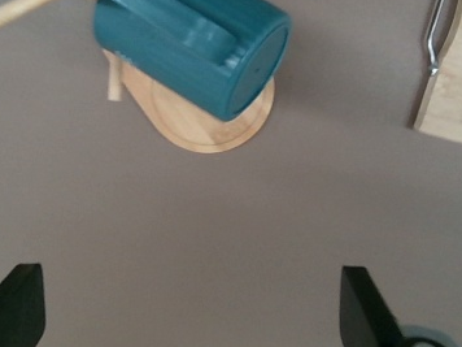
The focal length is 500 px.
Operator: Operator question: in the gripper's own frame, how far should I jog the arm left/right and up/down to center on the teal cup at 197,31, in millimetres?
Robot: 3 mm to the left, 92 mm up
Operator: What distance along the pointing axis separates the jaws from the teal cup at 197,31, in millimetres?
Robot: 109 mm
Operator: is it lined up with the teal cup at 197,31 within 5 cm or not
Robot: No
